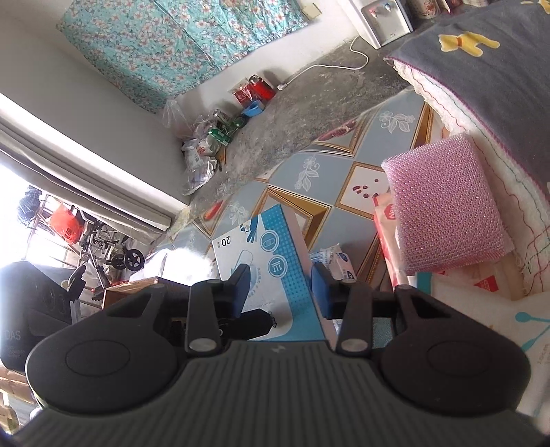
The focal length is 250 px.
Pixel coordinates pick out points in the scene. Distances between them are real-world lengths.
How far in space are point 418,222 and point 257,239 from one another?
115mm

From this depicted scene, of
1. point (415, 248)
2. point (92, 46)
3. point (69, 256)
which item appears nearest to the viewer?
point (415, 248)

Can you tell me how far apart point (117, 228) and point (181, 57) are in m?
1.312

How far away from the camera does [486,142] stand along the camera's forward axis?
15.0 cm

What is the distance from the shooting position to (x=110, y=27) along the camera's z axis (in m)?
1.042

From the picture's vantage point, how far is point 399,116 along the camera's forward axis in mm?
301

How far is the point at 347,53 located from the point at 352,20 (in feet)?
0.723

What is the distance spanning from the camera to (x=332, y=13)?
119.2cm

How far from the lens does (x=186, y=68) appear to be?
1414 mm

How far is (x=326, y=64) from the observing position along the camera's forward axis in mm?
1368

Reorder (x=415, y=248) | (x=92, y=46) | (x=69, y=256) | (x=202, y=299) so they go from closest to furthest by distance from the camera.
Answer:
(x=202, y=299), (x=415, y=248), (x=92, y=46), (x=69, y=256)

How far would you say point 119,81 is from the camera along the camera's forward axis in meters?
1.398

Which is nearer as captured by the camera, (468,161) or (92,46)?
(468,161)

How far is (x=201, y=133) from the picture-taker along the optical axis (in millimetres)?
1688

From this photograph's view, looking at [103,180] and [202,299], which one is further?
[103,180]

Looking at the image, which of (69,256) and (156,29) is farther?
(69,256)

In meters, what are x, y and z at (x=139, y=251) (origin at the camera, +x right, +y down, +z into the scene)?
(-1.130, 0.333, 1.857)

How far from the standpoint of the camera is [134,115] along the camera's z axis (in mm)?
1519

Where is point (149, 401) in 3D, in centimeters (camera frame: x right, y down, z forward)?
(-2.6, 3.8, 3.6)

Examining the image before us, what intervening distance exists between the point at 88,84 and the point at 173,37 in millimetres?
674

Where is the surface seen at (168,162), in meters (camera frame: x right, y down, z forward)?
(-0.766, -0.330, 1.662)

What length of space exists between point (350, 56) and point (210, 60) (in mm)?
864

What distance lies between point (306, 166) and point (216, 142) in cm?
141.8
